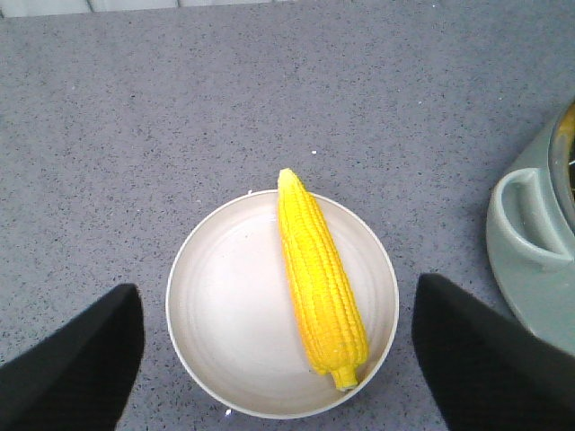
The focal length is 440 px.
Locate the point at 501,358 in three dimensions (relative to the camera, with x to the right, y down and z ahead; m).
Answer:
(0.040, 0.029, 0.080)

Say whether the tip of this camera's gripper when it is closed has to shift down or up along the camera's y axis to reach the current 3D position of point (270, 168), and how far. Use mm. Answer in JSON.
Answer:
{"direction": "up", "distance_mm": 60}

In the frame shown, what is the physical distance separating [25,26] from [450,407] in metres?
0.691

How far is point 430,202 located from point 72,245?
35.7 centimetres

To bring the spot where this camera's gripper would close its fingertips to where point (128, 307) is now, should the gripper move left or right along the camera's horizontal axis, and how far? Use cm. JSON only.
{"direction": "left", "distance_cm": 3.6}

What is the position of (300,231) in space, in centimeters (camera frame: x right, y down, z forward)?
(2.0, 2.9, 37.6)

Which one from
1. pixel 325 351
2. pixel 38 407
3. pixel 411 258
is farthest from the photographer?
pixel 411 258

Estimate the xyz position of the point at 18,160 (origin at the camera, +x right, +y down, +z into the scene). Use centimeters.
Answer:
(-28.4, -4.0, 49.4)

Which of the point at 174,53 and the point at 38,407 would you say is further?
the point at 174,53

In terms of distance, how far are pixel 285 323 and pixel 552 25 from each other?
0.513 metres

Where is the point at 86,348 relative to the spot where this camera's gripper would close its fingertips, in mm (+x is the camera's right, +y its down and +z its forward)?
(-37, 0, -32)

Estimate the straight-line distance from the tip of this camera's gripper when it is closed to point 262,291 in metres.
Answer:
0.283

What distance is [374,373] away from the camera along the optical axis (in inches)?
13.53

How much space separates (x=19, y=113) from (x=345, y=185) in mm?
389

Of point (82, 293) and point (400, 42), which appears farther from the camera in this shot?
point (400, 42)

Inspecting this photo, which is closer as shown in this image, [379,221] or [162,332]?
[162,332]

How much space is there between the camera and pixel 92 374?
0.091 meters

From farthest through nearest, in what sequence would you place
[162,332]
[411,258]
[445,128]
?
[445,128] → [411,258] → [162,332]

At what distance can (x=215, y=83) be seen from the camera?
543 millimetres

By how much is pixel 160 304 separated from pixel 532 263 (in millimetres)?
304

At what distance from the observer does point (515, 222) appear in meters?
0.333

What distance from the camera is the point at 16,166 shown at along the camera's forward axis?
490 millimetres

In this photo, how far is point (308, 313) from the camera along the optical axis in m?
0.347

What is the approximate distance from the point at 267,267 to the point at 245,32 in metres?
0.336

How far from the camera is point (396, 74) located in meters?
0.541

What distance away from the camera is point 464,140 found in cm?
48.6

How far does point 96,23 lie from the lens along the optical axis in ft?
1.990
